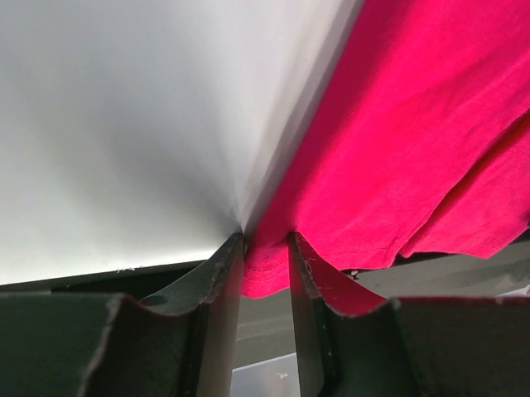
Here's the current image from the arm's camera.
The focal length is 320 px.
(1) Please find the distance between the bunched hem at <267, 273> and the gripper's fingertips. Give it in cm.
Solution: 2.2
